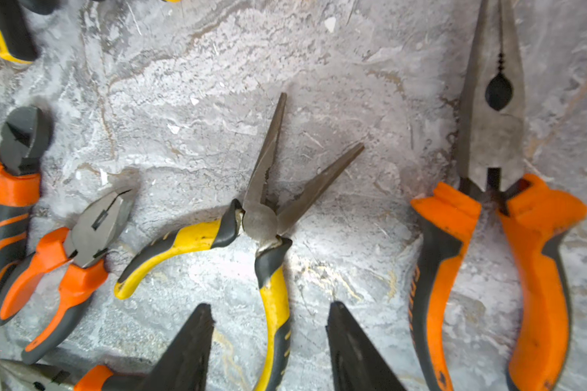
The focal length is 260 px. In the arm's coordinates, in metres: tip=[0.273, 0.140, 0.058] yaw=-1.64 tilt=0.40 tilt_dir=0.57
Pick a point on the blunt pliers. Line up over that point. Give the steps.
Blunt pliers: at (538, 212)
Going straight down, the gripper lands at: (297, 255)
Gap right in the picture ≈ 0.093 m
Gap up in the picture ≈ 0.036 m
Picture right, in the arm's axes = (cos(yaw), sin(yaw)) = (cos(-1.64), sin(-1.64)) = (-0.069, -0.998)
Picture up, in the arm's axes = (-sin(yaw), cos(yaw)) = (0.998, -0.069)
Move = gap right × picture right + gap up × picture up = 0.093 × (-0.069, -0.998) + 0.036 × (0.998, -0.069) = (0.030, -0.095) m
New position = tip + move = (0.273, 0.140) + (0.030, -0.095) = (0.303, 0.045) m
Distance to move = √(0.030² + (-0.095)²) = 0.100 m
Lined up to begin with (within 0.02 m)? 0.100 ≥ 0.02, so no
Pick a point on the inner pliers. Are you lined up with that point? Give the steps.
Inner pliers: at (78, 244)
Going straight down, the gripper lands at: (297, 255)
Gap right in the picture ≈ -0.128 m
Gap up in the picture ≈ -0.001 m
Picture right, in the arm's axes = (cos(yaw), sin(yaw)) = (cos(-1.64), sin(-1.64)) = (-0.069, -0.998)
Picture up, in the arm's axes = (-sin(yaw), cos(yaw)) = (0.998, -0.069)
Move = gap right × picture right + gap up × picture up = -0.128 × (-0.069, -0.998) + (-0.001) × (0.998, -0.069) = (0.008, 0.128) m
New position = tip + move = (0.273, 0.140) + (0.008, 0.128) = (0.281, 0.268) m
Distance to move = √(0.008² + 0.128²) = 0.128 m
Lined up (within 0.02 m)? 0.128 ≥ 0.02, so no
